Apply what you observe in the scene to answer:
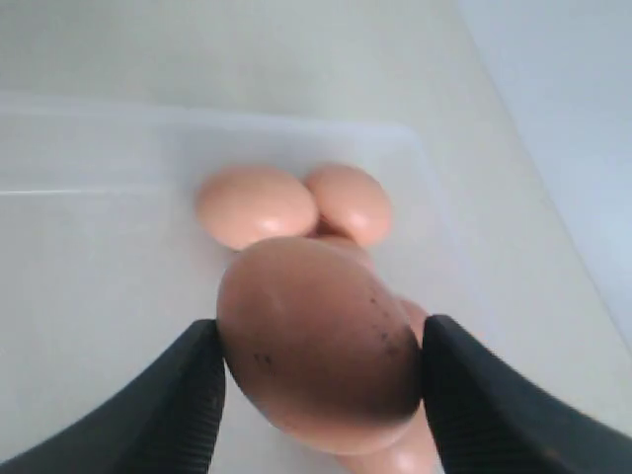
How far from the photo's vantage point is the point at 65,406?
185 millimetres

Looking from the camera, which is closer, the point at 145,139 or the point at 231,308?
the point at 231,308

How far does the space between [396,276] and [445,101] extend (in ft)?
0.639

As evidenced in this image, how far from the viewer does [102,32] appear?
263 millimetres

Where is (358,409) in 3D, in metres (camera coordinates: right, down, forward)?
(0.007, 0.030, 0.077)

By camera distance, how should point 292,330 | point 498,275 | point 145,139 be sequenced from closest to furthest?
point 292,330 → point 145,139 → point 498,275

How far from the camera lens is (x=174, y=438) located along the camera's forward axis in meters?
0.084

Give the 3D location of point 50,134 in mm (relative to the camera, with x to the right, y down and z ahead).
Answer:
(-121, -38, 225)

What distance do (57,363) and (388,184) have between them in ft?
0.753

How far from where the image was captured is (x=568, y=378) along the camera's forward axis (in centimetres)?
35.7

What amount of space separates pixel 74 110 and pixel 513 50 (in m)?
0.373

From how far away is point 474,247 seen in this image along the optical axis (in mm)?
365

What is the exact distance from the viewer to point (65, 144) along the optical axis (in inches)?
8.92

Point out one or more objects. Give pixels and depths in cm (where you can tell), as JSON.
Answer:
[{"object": "clear box", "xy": [100, 148]}, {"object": "speckled brown egg", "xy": [316, 346], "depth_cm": 9.8}]

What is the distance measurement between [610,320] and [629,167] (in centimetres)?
13.2

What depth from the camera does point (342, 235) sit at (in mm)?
252

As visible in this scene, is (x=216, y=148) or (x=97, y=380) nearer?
(x=97, y=380)

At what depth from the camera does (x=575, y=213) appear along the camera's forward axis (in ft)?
1.393
